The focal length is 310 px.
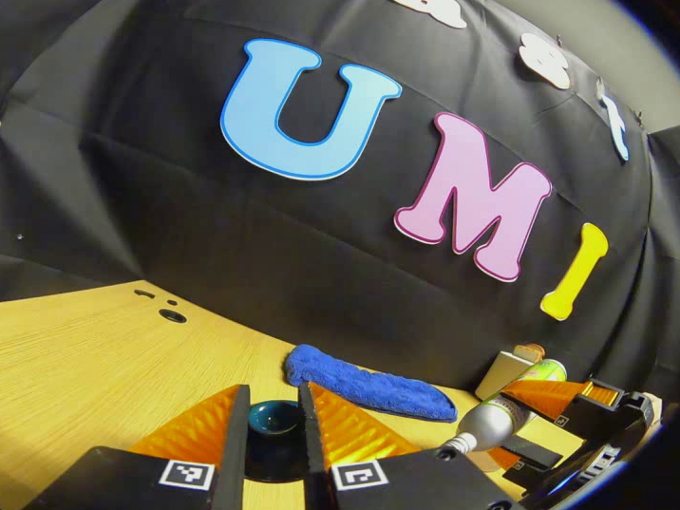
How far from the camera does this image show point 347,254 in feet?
1.915

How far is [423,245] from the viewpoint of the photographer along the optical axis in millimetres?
594

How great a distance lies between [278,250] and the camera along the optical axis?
57.2 centimetres

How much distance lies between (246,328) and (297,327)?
0.360 feet

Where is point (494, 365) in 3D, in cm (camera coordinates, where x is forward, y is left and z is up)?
(67.0, -41.6, -31.4)

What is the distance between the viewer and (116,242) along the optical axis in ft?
1.716

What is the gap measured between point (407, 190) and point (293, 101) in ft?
0.990

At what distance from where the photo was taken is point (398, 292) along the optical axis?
1.993ft

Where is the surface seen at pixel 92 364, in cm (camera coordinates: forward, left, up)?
(21.6, 24.5, -13.3)

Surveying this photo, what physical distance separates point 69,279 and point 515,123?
1141 millimetres

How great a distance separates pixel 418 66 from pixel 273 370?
0.774 m

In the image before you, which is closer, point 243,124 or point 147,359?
point 147,359

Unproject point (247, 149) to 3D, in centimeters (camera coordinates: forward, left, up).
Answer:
(52.0, 16.7, 22.7)

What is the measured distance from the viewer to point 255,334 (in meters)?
0.587

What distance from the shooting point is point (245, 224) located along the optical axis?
556mm

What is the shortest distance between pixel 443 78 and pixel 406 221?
0.414 meters

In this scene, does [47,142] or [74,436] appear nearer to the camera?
[74,436]

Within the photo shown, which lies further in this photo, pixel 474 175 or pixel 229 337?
pixel 474 175

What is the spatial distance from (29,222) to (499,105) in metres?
1.124

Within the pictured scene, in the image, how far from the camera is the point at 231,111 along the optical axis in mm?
506

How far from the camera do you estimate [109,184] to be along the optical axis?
1.583 feet

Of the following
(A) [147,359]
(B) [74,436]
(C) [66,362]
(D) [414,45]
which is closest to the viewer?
(B) [74,436]

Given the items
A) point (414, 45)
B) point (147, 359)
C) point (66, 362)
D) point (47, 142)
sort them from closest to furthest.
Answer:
point (66, 362) → point (147, 359) → point (47, 142) → point (414, 45)
